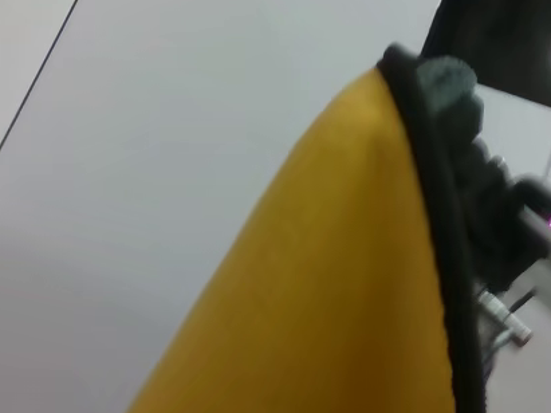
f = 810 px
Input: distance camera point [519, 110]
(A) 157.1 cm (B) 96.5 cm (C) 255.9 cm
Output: (A) 157.1 cm
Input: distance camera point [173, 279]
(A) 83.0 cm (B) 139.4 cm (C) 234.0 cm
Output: (A) 83.0 cm
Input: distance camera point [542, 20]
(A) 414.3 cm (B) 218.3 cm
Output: (A) 414.3 cm
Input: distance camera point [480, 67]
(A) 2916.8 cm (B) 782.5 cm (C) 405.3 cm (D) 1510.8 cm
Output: (C) 405.3 cm
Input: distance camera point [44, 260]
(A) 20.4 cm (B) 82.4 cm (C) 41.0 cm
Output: (B) 82.4 cm
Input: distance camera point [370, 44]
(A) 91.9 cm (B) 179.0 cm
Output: (A) 91.9 cm
